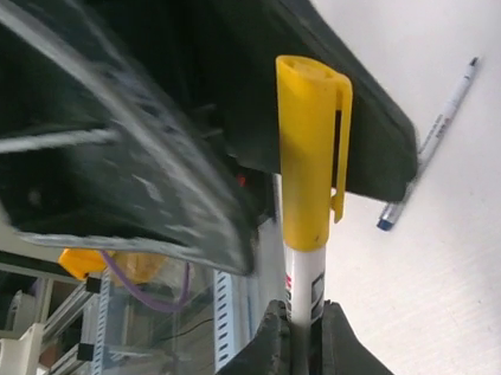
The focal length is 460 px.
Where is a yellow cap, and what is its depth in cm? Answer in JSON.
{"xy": [313, 92], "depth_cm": 8.9}
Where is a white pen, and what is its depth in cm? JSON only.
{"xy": [457, 98], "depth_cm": 32.0}
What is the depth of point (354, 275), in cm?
35.6
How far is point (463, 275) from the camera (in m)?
0.286
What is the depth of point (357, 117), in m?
0.100
